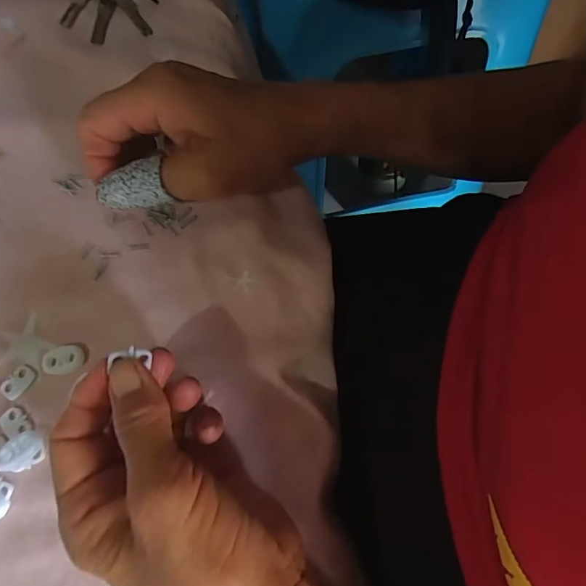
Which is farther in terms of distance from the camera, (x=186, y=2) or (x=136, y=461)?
(x=186, y=2)

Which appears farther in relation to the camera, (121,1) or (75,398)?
(121,1)

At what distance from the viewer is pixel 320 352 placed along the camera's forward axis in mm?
269

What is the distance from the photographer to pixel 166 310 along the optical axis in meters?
0.276

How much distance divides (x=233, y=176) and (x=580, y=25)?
0.650 metres

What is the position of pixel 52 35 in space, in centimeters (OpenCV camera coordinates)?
(-17.6, -19.0, 33.9)

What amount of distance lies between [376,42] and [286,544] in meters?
0.414

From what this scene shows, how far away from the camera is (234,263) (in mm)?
283

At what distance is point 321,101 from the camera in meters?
0.250

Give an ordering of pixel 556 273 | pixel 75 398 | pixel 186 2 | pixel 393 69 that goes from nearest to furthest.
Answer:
pixel 556 273, pixel 75 398, pixel 186 2, pixel 393 69

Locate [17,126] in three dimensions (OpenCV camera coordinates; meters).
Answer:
(-0.187, -0.115, 0.320)

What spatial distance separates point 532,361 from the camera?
0.172 metres

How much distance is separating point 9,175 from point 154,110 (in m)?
0.145

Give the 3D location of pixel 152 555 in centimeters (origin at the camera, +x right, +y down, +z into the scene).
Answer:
(-4.9, 9.3, 16.9)

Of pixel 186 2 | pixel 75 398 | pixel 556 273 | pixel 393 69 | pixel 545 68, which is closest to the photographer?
pixel 556 273

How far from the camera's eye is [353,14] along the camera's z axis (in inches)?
14.97

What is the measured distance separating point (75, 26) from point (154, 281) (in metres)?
0.215

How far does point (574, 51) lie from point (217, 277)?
0.691m

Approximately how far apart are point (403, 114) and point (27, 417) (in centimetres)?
27.1

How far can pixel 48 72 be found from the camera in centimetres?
33.3

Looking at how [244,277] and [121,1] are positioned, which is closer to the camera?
[244,277]

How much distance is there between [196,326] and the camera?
0.885 ft

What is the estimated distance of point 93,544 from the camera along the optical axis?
0.184m
